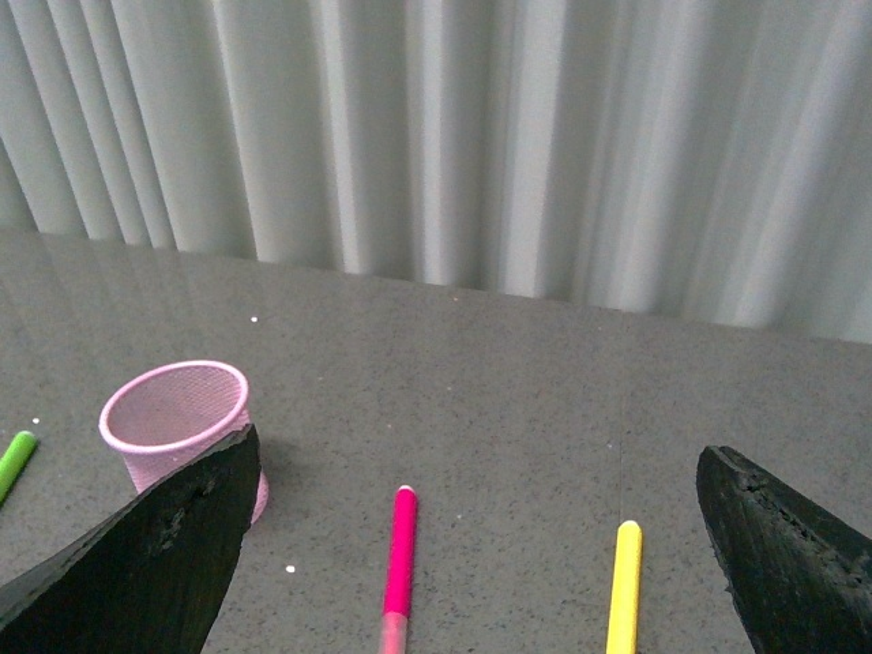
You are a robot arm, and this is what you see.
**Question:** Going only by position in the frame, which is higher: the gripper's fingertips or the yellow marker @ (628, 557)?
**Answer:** the gripper's fingertips

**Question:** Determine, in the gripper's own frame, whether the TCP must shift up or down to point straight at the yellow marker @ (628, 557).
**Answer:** down

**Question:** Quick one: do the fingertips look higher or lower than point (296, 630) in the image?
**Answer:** higher

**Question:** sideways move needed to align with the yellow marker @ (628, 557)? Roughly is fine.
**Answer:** right 12 centimeters

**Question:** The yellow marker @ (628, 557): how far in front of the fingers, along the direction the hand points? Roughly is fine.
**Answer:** 15 centimeters

